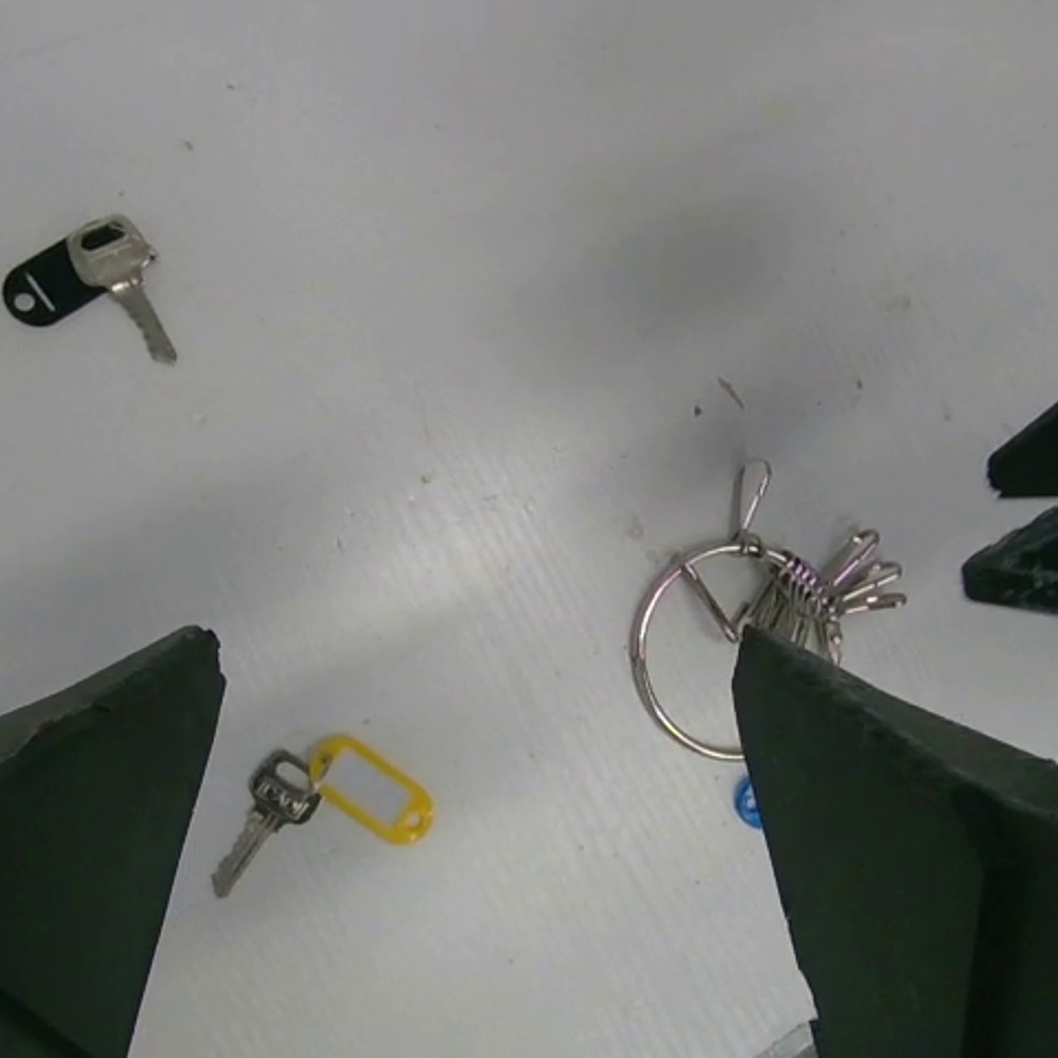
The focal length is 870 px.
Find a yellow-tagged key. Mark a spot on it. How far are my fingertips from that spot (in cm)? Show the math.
Where the fingertips would meet: at (479, 642), depth ≈ 14.9 cm
Yellow-tagged key: at (413, 825), depth ≈ 30.7 cm
Forward = object depth − fingertip depth = 30.7 − 14.9 = 15.8 cm
Right of the fingertips ≈ -2.4 cm
Down from the fingertips ≈ 8.4 cm
Distance = √(forward² + right² + down²) = √(15.8² + (-2.4)² + 8.4²) = 18.1 cm
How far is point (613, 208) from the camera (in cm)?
33.5
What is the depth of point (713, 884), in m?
0.328
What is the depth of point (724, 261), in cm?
34.2
